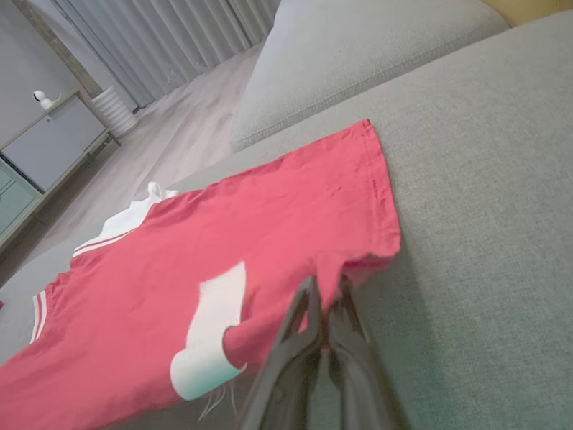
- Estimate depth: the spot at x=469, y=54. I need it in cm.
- 41.9 cm
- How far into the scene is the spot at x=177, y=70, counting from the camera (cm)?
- 393.6 cm
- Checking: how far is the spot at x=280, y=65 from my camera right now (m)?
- 0.857 m
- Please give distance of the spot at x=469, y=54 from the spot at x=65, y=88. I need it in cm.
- 370.8 cm
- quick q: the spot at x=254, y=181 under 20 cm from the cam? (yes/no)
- no
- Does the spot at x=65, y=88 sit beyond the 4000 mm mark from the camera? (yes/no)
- no
